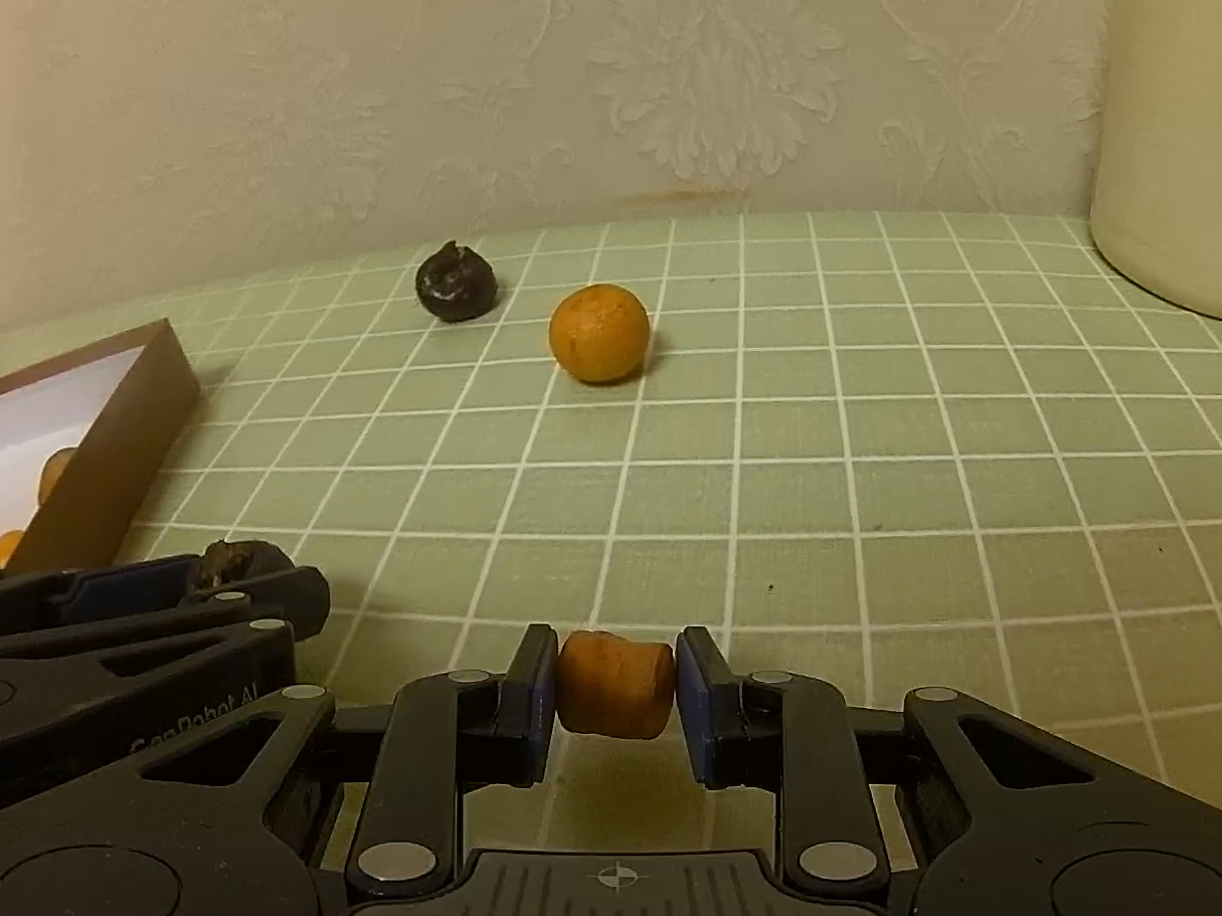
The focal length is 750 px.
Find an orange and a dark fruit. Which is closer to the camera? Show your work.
Orange: pixel (598, 329), depth ≈ 27.9 cm
Dark fruit: pixel (454, 279), depth ≈ 35.3 cm
Comparison: 27.9 < 35.3
Closer: orange
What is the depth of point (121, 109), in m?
0.418
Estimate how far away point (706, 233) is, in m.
0.392
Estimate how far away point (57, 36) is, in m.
0.377
